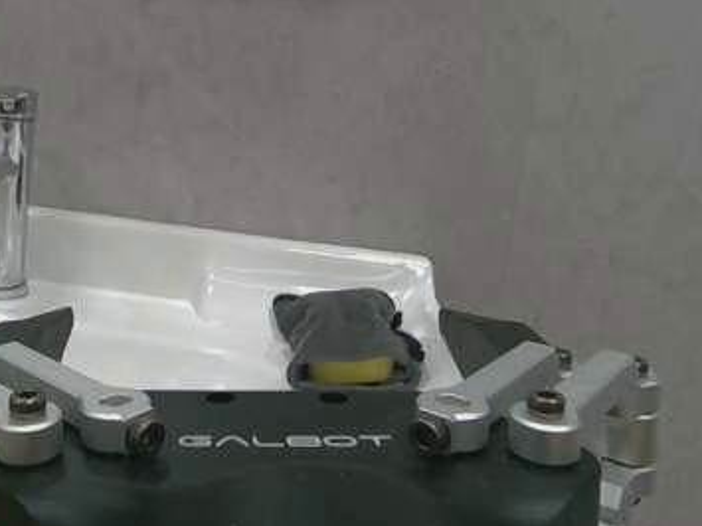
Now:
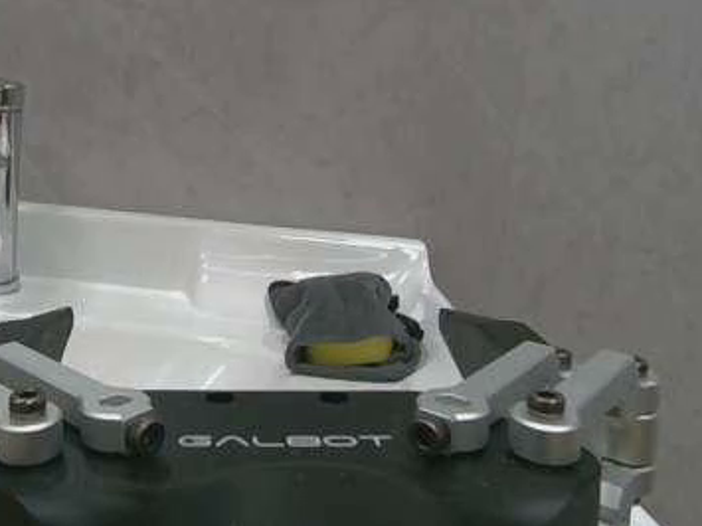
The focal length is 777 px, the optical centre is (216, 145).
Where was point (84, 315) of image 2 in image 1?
[88, 320]
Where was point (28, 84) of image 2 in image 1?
[41, 91]
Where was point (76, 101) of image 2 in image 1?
[88, 109]
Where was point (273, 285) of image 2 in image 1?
[278, 299]
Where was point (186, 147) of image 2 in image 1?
[196, 157]
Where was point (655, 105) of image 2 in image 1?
[665, 129]
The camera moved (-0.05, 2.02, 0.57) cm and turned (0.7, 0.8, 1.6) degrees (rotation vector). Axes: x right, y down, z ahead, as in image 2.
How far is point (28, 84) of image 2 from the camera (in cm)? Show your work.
In image 1: (41, 91)
Lens distortion: small
Corrected for the turn = (41, 91) rotated by (-0.7, -0.8, -1.6) degrees = (28, 105)
Shift in y = 105 - 84 = 21 px
Pixels from centre = 105 - 145 = -40 px
Depth = (focal length · move down - pixels from centre · move ahead) / shift = (777 · 2.02 - (-40) · 0.57) / 21 = (1569.54 - (-22.8)) / 21 = 1592.34 / 21 = 75.8 cm
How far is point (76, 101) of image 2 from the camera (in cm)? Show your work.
In image 1: (88, 109)
Lens distortion: small
Corrected for the turn = (88, 109) rotated by (-0.7, -0.8, -1.6) degrees = (76, 122)
Shift in y = 122 - 101 = 21 px
Pixels from centre = 122 - 145 = -23 px
Depth = (focal length · move down - pixels from centre · move ahead) / shift = (777 · 2.02 - (-23) · 0.57) / 21 = (1569.54 - (-13.11)) / 21 = 1582.65 / 21 = 75.4 cm
